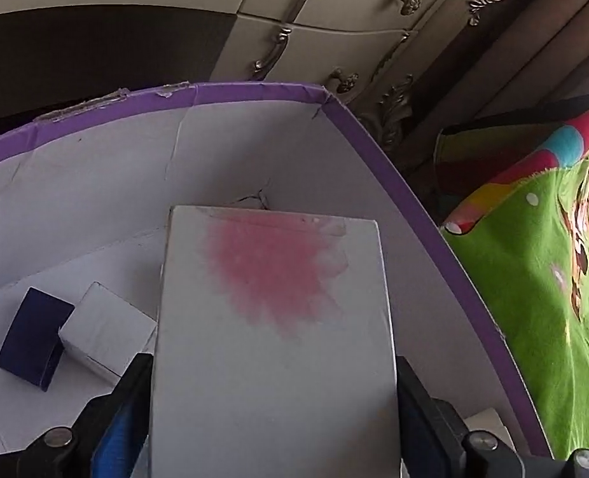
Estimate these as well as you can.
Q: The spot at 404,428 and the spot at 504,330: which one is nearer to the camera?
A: The spot at 404,428.
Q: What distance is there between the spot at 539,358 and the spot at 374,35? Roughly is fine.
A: 32 centimetres.
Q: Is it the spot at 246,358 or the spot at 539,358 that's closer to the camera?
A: The spot at 246,358.
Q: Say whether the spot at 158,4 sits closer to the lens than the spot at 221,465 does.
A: No.
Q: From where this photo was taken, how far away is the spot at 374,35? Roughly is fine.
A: 35 centimetres.
